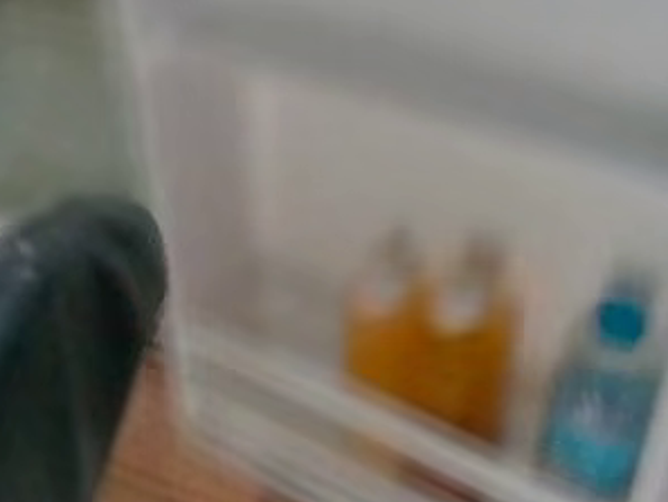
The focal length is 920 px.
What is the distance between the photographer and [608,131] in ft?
1.423

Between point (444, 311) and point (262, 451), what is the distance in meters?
0.190

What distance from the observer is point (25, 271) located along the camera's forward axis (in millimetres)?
75

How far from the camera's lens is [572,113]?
44.6 centimetres

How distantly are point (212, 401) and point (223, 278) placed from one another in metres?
0.098

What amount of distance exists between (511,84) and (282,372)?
0.272 metres

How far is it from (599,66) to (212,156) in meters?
0.256

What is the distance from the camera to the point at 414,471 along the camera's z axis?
2.034ft

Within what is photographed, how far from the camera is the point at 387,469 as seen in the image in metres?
0.629

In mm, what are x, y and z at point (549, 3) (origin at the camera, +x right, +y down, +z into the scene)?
(109, -125, 448)

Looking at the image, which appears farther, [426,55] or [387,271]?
[387,271]

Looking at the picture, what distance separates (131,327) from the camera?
95 mm

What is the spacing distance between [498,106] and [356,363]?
246mm

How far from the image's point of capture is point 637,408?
524mm

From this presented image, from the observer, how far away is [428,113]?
455 millimetres

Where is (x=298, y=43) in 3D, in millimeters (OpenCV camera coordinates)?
(-20, -116, 507)

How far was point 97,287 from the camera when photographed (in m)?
0.085

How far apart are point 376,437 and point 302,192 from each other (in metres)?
0.171

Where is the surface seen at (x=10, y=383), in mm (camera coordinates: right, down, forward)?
(-23, 9, 68)
